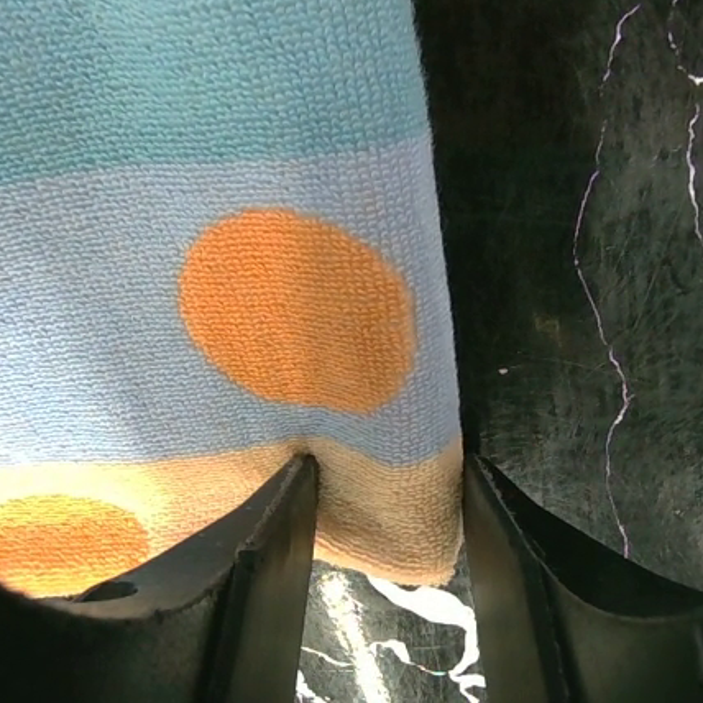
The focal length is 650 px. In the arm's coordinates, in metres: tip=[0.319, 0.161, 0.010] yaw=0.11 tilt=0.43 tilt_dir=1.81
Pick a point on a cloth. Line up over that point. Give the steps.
Cloth: at (155, 275)
Spot straight below the gripper: (386, 471)
Offset right in the image ≈ -0.043 m
Offset up in the image ≈ 0.048 m
Image right, in the arm's axes = (cos(yaw), sin(yaw)) = (cos(0.11), sin(0.11)) = (0.994, 0.110)
Image up, in the arm's axes = (-sin(yaw), cos(yaw)) = (-0.110, 0.994)
Move = offset right × image right + offset up × image up = -0.043 × (0.994, 0.110) + 0.048 × (-0.110, 0.994) = (-0.048, 0.043) m
Target = tip + move = (0.319, 0.161) + (-0.048, 0.043) = (0.271, 0.204) m
Length of the move = √((-0.048)² + 0.043²) = 0.064 m
Lined up already (within 0.02 m)? 0.064 ≥ 0.02, so no
